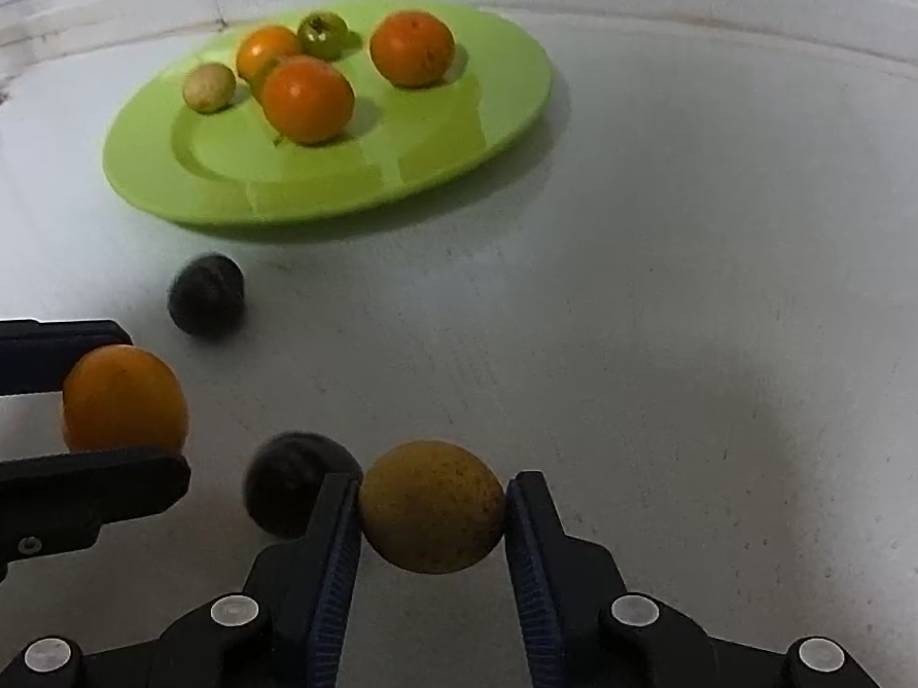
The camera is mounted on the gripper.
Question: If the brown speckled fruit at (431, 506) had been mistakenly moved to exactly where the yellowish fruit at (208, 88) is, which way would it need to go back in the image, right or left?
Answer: Right.

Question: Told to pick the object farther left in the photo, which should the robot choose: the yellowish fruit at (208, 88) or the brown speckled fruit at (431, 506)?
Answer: The yellowish fruit.

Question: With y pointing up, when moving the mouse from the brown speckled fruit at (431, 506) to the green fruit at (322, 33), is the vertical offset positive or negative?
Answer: Positive.

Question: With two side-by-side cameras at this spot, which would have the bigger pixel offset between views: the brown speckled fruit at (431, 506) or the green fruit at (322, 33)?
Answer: The brown speckled fruit.

